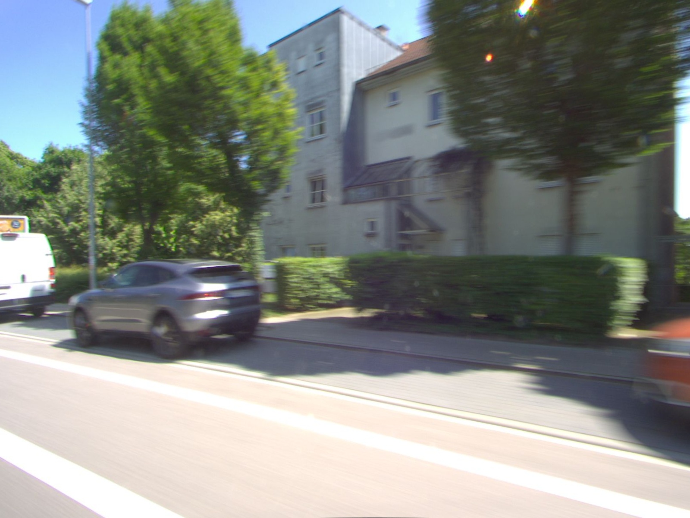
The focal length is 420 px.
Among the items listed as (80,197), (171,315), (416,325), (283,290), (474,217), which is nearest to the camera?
(171,315)

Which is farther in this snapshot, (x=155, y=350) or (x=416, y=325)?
(x=416, y=325)

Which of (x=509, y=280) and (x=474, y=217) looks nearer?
(x=509, y=280)

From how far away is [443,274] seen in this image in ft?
27.3

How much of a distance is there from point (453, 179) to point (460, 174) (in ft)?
4.88

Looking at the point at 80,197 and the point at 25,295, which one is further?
the point at 80,197

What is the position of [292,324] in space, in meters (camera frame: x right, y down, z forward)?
(-1.24, 1.50, 10.16)

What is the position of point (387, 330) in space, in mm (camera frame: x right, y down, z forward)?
(942, 1499, 9146)

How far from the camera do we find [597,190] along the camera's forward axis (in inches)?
483

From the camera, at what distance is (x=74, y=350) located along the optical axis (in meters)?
8.17

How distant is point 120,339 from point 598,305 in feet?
31.1

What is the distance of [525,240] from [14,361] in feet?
43.5

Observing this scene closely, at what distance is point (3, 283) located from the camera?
1257 cm

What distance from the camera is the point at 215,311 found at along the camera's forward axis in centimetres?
725

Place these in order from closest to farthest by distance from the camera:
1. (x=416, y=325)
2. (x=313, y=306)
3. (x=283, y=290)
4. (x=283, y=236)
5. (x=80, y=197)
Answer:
(x=416, y=325) → (x=283, y=290) → (x=313, y=306) → (x=283, y=236) → (x=80, y=197)

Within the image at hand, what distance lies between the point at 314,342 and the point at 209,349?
75.2 inches

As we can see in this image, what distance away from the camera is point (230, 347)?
8036 millimetres

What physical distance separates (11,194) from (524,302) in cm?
4208

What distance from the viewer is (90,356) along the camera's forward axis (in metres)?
7.50

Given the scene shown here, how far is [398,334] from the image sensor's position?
8602mm

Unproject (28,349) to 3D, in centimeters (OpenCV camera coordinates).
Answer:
(-597, 164, 841)

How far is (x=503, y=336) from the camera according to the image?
7.77 metres

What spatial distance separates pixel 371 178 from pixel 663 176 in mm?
10021
